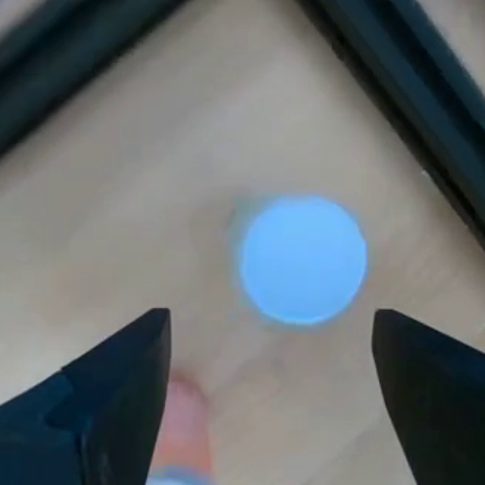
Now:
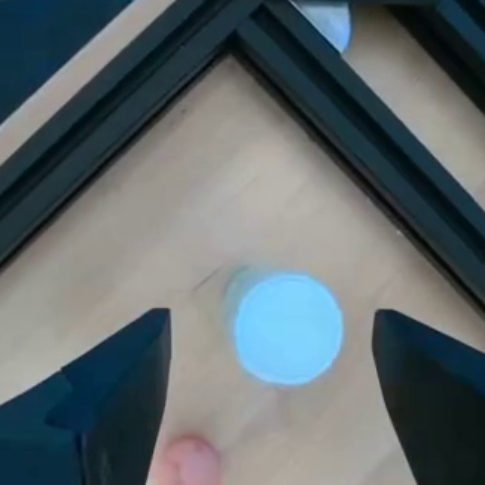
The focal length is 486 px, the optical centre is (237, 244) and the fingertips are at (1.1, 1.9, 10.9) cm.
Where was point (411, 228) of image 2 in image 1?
[439, 167]
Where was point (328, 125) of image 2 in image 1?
[360, 36]
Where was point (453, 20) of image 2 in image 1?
out of view
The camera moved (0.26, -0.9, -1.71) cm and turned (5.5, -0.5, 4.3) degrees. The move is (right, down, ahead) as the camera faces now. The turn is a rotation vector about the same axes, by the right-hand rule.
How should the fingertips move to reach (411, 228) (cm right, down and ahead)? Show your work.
Match in image 1: (439, 167)
Lens distortion: small
Without the rotation = (439, 167) rotated by (-5.5, 0.5, -4.3) degrees = (437, 199)
Disparity in y = 199 - 228 = -29 px
Pixels from centre = 199 - 244 = -45 px
Depth = (focal length * move down - pixels from centre * move ahead) / disparity = (486 * (-0.9) - (-45) * (-1.71)) / (-29) = (-437.4 - 76.95) / (-29) = -514.35 / (-29) = 17.7 cm
Right of the camera = (x - centre x) * depth / focal length = (411 - 237) * 17.7 / 486 = 6.3 cm
Down from the camera = (y - centre y) * depth / focal length = (228 - 244) * 17.7 / 486 = -0.6 cm
Offset = (right, down, depth) - fingertips = (6.3, -0.6, 17.7) - (1.1, 1.9, 10.9) = (5.2, -2.5, 6.8) cm
If I closed now, would that point be between the fingertips? no
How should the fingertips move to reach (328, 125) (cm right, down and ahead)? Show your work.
Match in image 1: (360, 36)
Lens distortion: small
Without the rotation = (360, 36) rotated by (-5.5, 0.5, -4.3) degrees = (346, 80)
Disparity in y = 80 - 125 = -45 px
Pixels from centre = 80 - 244 = -164 px
Depth = (focal length * move down - pixels from centre * move ahead) / disparity = (486 * (-0.9) - (-164) * (-1.71)) / (-45) = (-437.4 - 280.44) / (-45) = -717.84 / (-45) = 16.0 cm
Right of the camera = (x - centre x) * depth / focal length = (328 - 237) * 16.0 / 486 = 3.0 cm
Down from the camera = (y - centre y) * depth / focal length = (125 - 244) * 16.0 / 486 = -3.9 cm
Offset = (right, down, depth) - fingertips = (3.0, -3.9, 16.0) - (1.1, 1.9, 10.9) = (1.9, -5.8, 5.1) cm
If I closed now, would that point be between the fingertips? no
